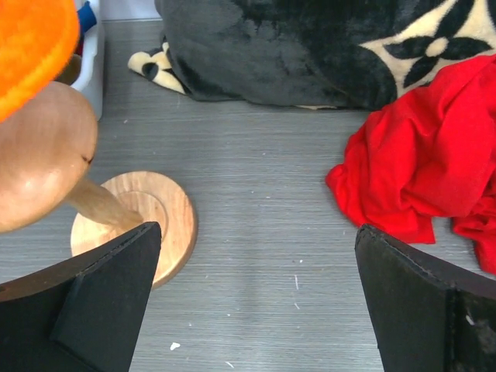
lateral gap from the jaws to the orange hat - Left by 0.114m
the wooden stand at [11, 172] depth along approach from fingertips - 0.060m
the orange hat forward separation from the fingertips along the tool axis - 0.070m
left or right from the gripper to the wooden stand at [11, 172] - Left
